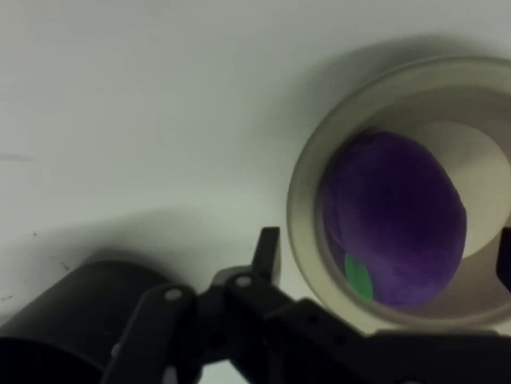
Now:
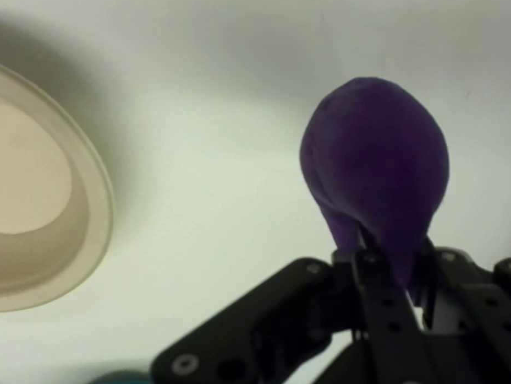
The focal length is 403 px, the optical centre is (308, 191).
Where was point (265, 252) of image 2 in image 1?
out of view
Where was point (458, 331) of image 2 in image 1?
on the gripper
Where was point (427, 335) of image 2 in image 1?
on the gripper
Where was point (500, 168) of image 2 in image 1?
out of view
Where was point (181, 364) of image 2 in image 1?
on the gripper
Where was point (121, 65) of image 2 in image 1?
out of view
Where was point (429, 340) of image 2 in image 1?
on the gripper
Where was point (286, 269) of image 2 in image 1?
on the gripper
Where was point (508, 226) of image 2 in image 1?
out of view
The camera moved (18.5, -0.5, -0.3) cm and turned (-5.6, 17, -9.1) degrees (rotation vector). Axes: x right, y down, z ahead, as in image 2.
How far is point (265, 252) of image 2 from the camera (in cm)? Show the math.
In image 1: out of view, so can't triangulate
Depth by eye ~ 29.1 cm
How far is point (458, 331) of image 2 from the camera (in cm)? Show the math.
In image 1: it moves with the camera, so can't triangulate
Depth by eye ~ 10.1 cm
